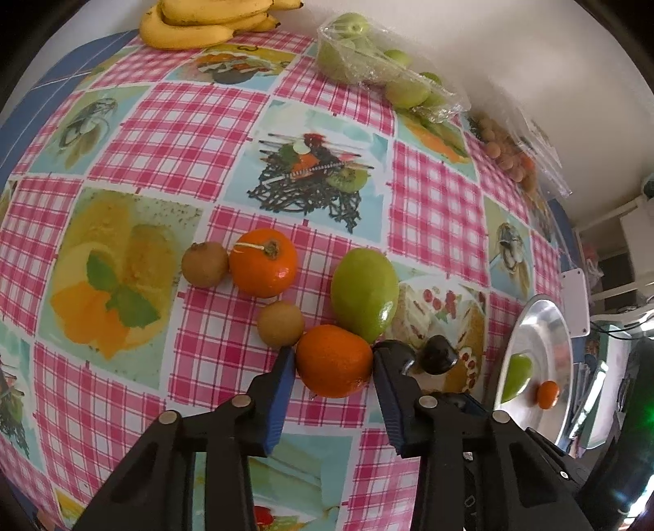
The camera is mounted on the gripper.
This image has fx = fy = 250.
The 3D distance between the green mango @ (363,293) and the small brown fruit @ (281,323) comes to 0.045 metres.
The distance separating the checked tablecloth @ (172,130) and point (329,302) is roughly 0.182 metres.
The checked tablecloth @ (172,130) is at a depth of 0.139 metres.
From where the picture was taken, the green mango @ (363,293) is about 0.130 metres away.
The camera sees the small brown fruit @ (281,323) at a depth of 0.121 metres.
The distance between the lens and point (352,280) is 0.131 metres.
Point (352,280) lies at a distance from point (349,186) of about 0.087 metres.
